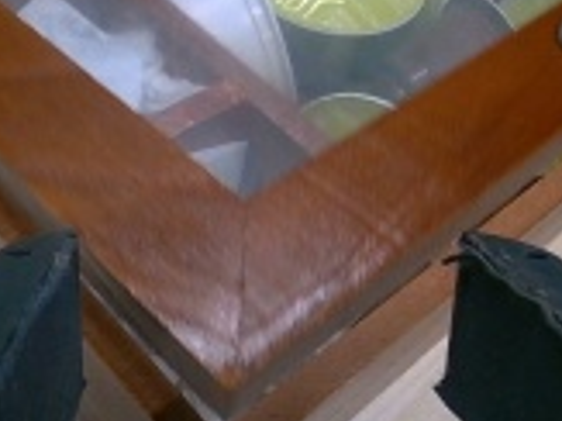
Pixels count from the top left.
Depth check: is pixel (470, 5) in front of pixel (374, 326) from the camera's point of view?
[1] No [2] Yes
1
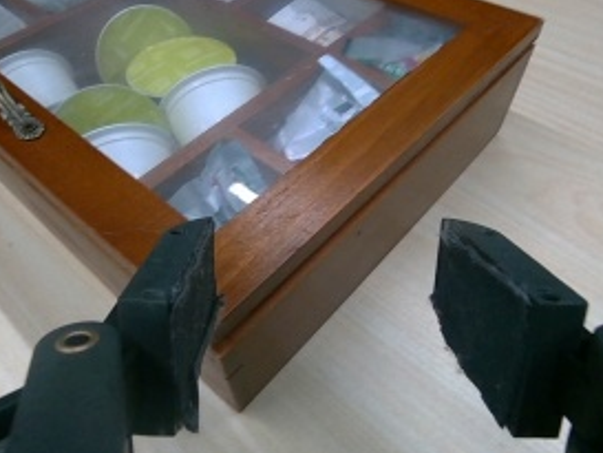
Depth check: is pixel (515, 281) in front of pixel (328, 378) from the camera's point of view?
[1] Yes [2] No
1
